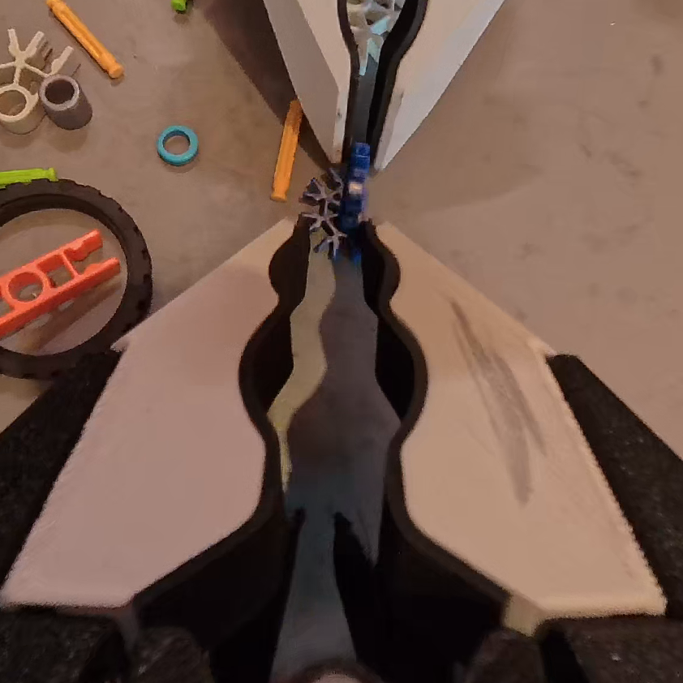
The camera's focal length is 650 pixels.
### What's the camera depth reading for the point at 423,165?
6.3 inches

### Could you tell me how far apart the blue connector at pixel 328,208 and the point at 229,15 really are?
2.3 inches

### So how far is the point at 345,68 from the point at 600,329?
3.4 inches

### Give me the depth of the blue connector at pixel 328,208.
6.1 inches

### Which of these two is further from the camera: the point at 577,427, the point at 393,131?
The point at 393,131

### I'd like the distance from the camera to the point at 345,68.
5.1 inches

